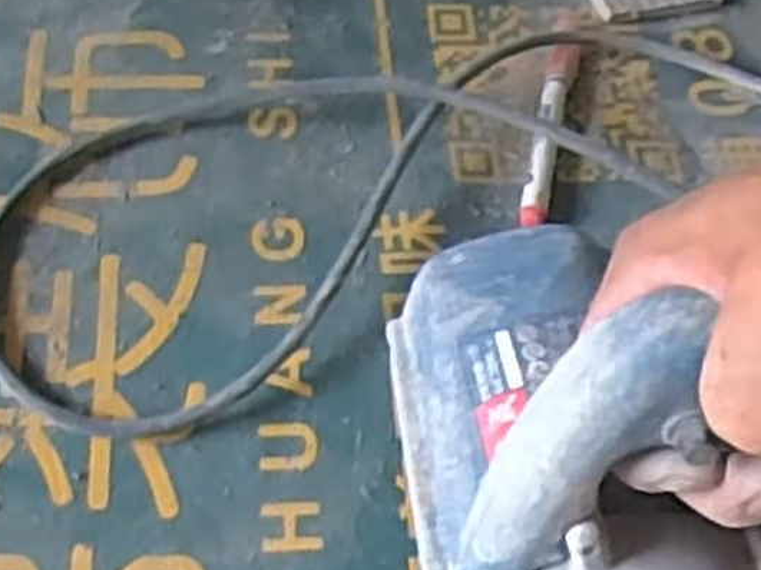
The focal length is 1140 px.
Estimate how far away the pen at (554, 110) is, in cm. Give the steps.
Edge pixels: (567, 43), (530, 227)
True span parallel to the image plane ≈ 9.3 cm
Span in the image = sqrt((567 - 530)^2 + (227 - 43)^2) = 188 px
Depth = focal length * true span / span in the image = 1140 * 9.3 / 188 = 56.4 cm
